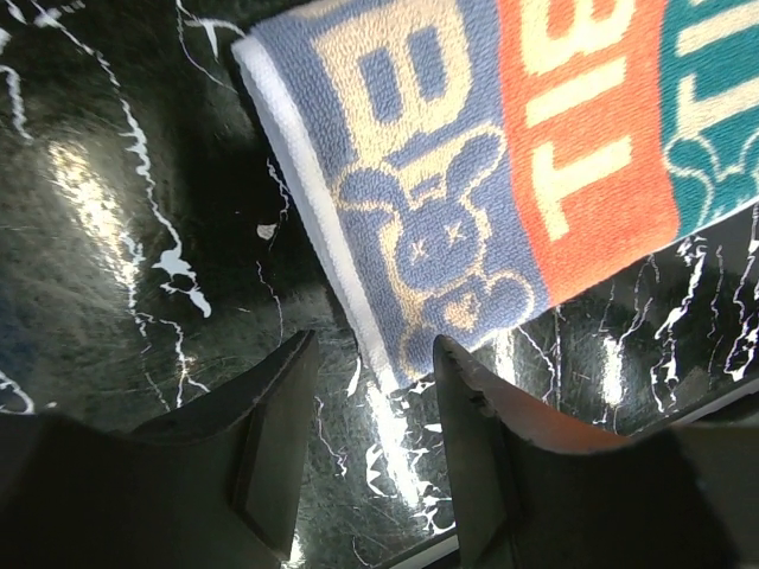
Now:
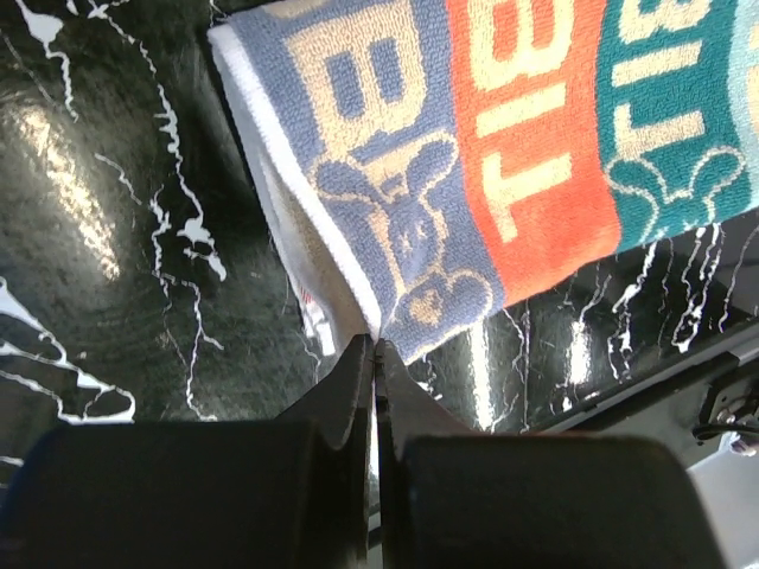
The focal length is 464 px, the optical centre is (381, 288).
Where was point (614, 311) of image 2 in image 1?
[657, 337]
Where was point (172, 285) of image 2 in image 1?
[150, 323]
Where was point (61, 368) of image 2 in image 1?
[27, 415]
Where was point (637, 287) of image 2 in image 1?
[682, 310]
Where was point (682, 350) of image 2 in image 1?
[736, 378]
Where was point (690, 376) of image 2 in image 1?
[746, 407]
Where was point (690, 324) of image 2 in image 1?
[745, 349]
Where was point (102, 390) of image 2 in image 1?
hidden
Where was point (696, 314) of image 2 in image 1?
[752, 338]
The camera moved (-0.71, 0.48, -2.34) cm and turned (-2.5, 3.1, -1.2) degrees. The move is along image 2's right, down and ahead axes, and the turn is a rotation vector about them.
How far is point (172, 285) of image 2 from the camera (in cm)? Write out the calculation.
In image 1: (150, 323)
Lens distortion: small
With the camera's turn undone = (150, 323) rotated by (2.5, -3.1, 1.2) degrees = (118, 298)
Parallax in x = 118 - 172 = -54 px
Pixels from centre = 118 - 381 = -263 px
Depth = (focal length * move right - pixels from centre * move ahead) / parallax = (464 * (-0.71) - (-263) * (-2.34)) / (-54) = (-329.44 - 615.42) / (-54) = -944.86 / (-54) = 17.5 cm
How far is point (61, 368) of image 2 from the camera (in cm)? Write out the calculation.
In image 1: (27, 415)
Lens distortion: small
With the camera's turn undone = (27, 415) rotated by (2.5, -3.1, 1.2) degrees = (-13, 391)
Parallax in x = -13 - 61 = -74 px
Pixels from centre = -13 - 381 = -394 px
Depth = (focal length * move right - pixels from centre * move ahead) / parallax = (464 * (-0.71) - (-394) * (-2.34)) / (-74) = (-329.44 - 921.96) / (-74) = -1251.4 / (-74) = 16.9 cm
